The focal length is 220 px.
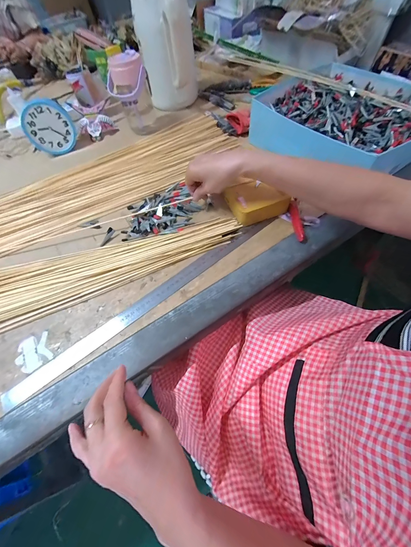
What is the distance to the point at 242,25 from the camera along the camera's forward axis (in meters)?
0.86

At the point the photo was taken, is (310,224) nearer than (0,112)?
Yes

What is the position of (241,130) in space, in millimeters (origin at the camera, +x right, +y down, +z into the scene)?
(95, -381, 588)

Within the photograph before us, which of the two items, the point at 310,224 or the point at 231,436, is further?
the point at 310,224

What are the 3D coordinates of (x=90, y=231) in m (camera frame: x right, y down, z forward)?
(-0.238, -0.087, 0.459)

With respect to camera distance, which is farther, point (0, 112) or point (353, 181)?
point (0, 112)

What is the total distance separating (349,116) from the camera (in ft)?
1.53

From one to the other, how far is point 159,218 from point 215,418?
37.7 centimetres

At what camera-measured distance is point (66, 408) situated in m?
0.30

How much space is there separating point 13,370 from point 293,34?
3.499 feet

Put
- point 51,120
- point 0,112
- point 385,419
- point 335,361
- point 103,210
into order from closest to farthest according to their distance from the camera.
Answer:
1. point 385,419
2. point 335,361
3. point 103,210
4. point 51,120
5. point 0,112

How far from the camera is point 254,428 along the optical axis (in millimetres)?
339

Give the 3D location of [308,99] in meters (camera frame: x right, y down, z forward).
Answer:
(0.248, -0.421, 0.535)

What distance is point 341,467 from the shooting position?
0.734 ft

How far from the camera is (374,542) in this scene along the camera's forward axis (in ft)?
0.53

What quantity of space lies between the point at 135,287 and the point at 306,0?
3.055 feet

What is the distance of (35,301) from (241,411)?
39.6 cm

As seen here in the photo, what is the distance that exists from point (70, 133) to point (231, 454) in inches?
32.61

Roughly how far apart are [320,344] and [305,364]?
0.04 m

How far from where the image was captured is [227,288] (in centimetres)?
37.0

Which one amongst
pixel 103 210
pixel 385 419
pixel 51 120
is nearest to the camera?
pixel 385 419

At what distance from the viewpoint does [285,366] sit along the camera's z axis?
351 millimetres

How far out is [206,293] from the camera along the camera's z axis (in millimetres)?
369
